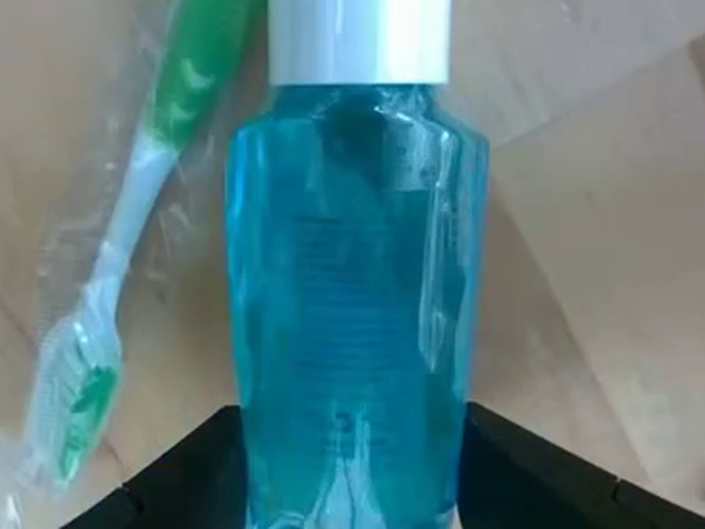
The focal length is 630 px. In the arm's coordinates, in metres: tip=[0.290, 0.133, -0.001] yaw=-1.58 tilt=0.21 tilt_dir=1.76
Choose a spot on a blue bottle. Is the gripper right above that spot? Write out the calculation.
Blue bottle: pixel (357, 169)
Going straight down, the gripper lands at: (360, 438)
Gap right in the image ~ 0.000 m
Gap up in the image ~ 0.048 m
Image right, in the arm's axes = (cos(yaw), sin(yaw)) = (cos(-1.58), sin(-1.58)) = (-0.009, -1.000)
Image up, in the arm's axes = (-sin(yaw), cos(yaw)) = (1.000, -0.009)
Move = gap right * image right + gap up * image up = 0.000 * (-0.009, -1.000) + 0.048 * (1.000, -0.009) = (0.048, 0.000) m
Target = tip + move = (0.290, 0.133) + (0.048, 0.000) = (0.338, 0.133) m
Distance to move = sqrt(0.048**2 + 0.000**2) = 0.048 m
Lined up (within 0.02 m)? 0.048 >= 0.02, so no
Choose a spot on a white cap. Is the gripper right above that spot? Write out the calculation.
White cap: pixel (353, 33)
Going straight down, the gripper lands at: (360, 438)
Gap right in the image ~ -0.002 m
Gap up in the image ~ 0.063 m
Image right, in the arm's axes = (cos(yaw), sin(yaw)) = (cos(-1.58), sin(-1.58)) = (-0.009, -1.000)
Image up, in the arm's axes = (-sin(yaw), cos(yaw)) = (1.000, -0.009)
Move = gap right * image right + gap up * image up = -0.002 * (-0.009, -1.000) + 0.063 * (1.000, -0.009) = (0.063, 0.001) m
Target = tip + move = (0.290, 0.133) + (0.063, 0.001) = (0.353, 0.134) m
Distance to move = sqrt(0.063**2 + 0.001**2) = 0.063 m
Lined up (within 0.02 m)? 0.063 >= 0.02, so no
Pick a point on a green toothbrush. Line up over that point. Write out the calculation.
Green toothbrush: pixel (82, 351)
Going straight down, the gripper lands at: (360, 438)
Gap right in the image ~ -0.053 m
Gap up in the image ~ 0.011 m
Image right, in the arm's axes = (cos(yaw), sin(yaw)) = (cos(-1.58), sin(-1.58)) = (-0.009, -1.000)
Image up, in the arm's axes = (-sin(yaw), cos(yaw)) = (1.000, -0.009)
Move = gap right * image right + gap up * image up = -0.053 * (-0.009, -1.000) + 0.011 * (1.000, -0.009) = (0.011, 0.053) m
Target = tip + move = (0.290, 0.133) + (0.011, 0.053) = (0.301, 0.186) m
Distance to move = sqrt(0.011**2 + 0.053**2) = 0.054 m
Lined up before moving (within 0.02 m)? 0.054 >= 0.02, so no
